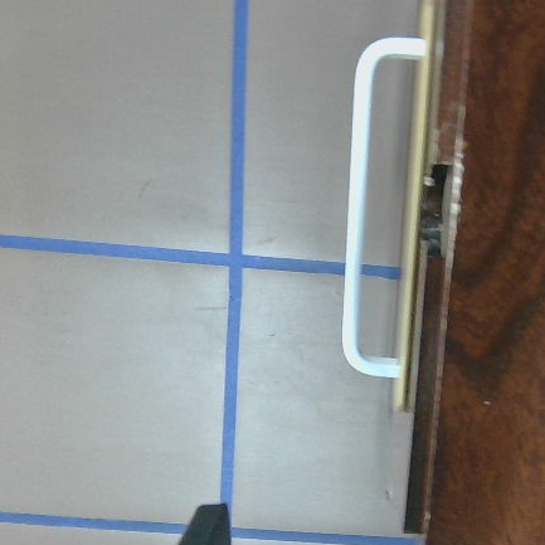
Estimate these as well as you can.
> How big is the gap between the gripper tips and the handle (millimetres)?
213
